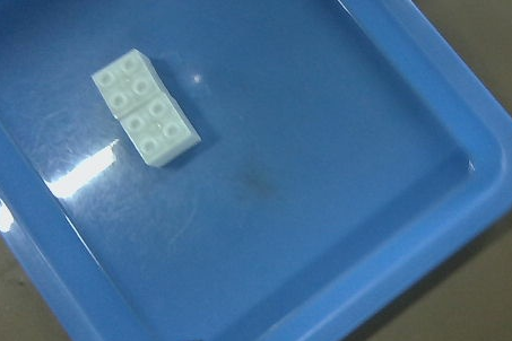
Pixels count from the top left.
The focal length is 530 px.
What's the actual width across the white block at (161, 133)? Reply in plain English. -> About 0.033 meters, judging by the image.
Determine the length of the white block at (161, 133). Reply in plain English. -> It comes to about 0.068 meters.
